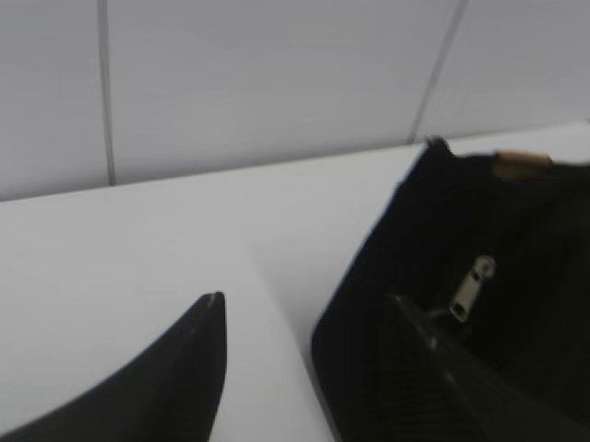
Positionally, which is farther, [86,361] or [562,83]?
[562,83]

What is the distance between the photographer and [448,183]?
0.682ft

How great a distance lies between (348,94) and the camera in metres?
0.50

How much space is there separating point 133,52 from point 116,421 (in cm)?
35.8

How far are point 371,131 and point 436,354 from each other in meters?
0.49

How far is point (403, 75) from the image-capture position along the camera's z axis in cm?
52.1

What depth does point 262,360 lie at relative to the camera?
0.988 ft

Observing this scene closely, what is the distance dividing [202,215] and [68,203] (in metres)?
0.12

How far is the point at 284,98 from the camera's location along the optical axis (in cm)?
46.7

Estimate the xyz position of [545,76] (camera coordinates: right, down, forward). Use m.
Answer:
(0.352, -0.182, 0.643)

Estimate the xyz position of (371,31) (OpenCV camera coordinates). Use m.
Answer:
(0.077, -0.176, 0.461)

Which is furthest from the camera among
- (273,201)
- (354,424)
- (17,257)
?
(273,201)

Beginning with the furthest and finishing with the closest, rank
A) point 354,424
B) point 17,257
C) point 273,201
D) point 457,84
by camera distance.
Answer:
point 457,84 → point 273,201 → point 17,257 → point 354,424

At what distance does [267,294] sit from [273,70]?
21.9cm

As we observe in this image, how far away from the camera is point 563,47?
62.0 cm

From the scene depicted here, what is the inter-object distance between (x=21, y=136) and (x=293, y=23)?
25.0 cm

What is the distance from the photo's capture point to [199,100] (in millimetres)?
425

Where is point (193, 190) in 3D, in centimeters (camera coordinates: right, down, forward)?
(-10.0, -1.5, 44.3)

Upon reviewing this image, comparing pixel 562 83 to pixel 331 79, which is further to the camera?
pixel 562 83

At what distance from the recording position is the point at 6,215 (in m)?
0.38

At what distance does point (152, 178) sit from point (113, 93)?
0.325 feet

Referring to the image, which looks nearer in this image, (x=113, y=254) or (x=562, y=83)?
(x=113, y=254)

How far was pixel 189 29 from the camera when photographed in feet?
1.24
